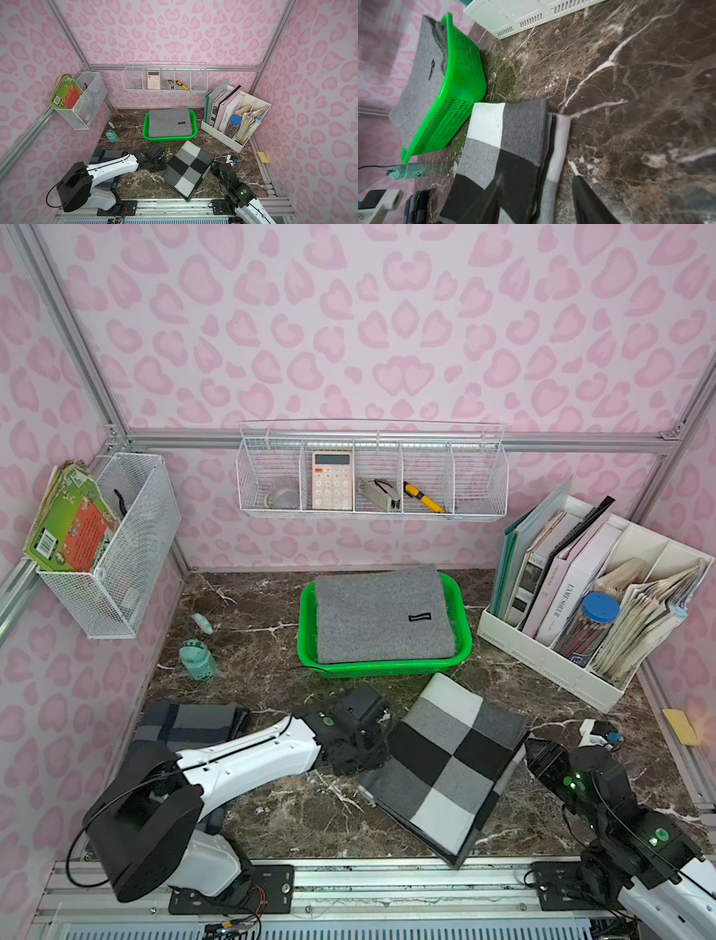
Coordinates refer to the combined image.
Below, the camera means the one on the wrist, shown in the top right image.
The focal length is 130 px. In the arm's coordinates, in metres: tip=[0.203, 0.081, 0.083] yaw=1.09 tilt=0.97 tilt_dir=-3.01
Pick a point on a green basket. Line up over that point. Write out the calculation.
Green basket: at (462, 77)
Going straight down, the gripper lands at: (576, 172)
Offset right in the image ≈ -0.191 m
Offset up in the image ≈ 0.153 m
Image right, in the arm's axes = (cos(yaw), sin(yaw)) = (cos(1.09), sin(1.09)) = (0.462, 0.887)
Image up, in the arm's axes = (-sin(yaw), cos(yaw)) = (-0.887, 0.462)
Move = offset right × image right + offset up × image up = -0.191 × (0.462, 0.887) + 0.153 × (-0.887, 0.462) = (-0.224, -0.099) m
New position = tip + move = (0.203, 0.081) + (-0.224, -0.099) = (-0.021, -0.018) m
Length of the move = √((-0.224)² + (-0.099)²) = 0.245 m
Lined up before moving (within 0.02 m)? 0.245 ≥ 0.02, so no
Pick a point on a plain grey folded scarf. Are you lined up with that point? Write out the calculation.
Plain grey folded scarf: at (422, 77)
Going straight down, the gripper lands at: (576, 172)
Offset right in the image ≈ -0.377 m
Offset up in the image ≈ 0.202 m
Image right, in the arm's axes = (cos(yaw), sin(yaw)) = (cos(1.09), sin(1.09)) = (0.462, 0.887)
Image up, in the arm's axes = (-sin(yaw), cos(yaw)) = (-0.887, 0.462)
Move = offset right × image right + offset up × image up = -0.377 × (0.462, 0.887) + 0.202 × (-0.887, 0.462) = (-0.353, -0.241) m
New position = tip + move = (0.203, 0.081) + (-0.353, -0.241) = (-0.150, -0.160) m
Length of the move = √((-0.353)² + (-0.241)²) = 0.427 m
Lined up (within 0.02 m)? 0.427 ≥ 0.02, so no
